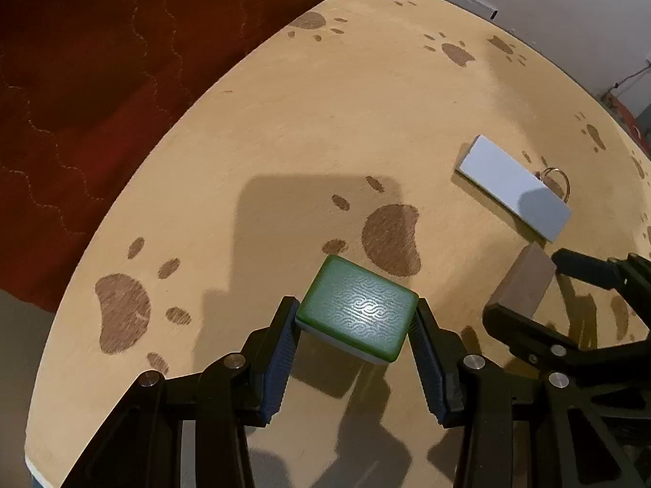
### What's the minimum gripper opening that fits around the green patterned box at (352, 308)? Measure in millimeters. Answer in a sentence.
From the image, the width of the green patterned box at (352, 308) is estimated at 38 mm.

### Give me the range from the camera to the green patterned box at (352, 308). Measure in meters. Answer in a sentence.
The estimated depth of the green patterned box at (352, 308) from the camera is 0.100 m.

